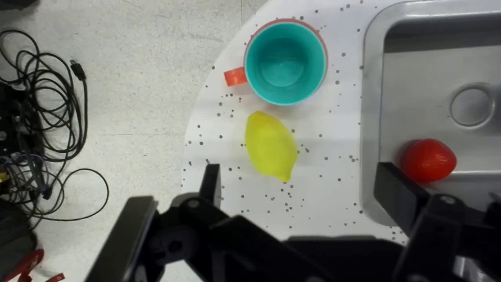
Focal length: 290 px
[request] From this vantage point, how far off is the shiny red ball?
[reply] 10.7 inches
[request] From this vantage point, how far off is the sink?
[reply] 9.4 inches
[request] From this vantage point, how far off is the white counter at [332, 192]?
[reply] 10.2 inches
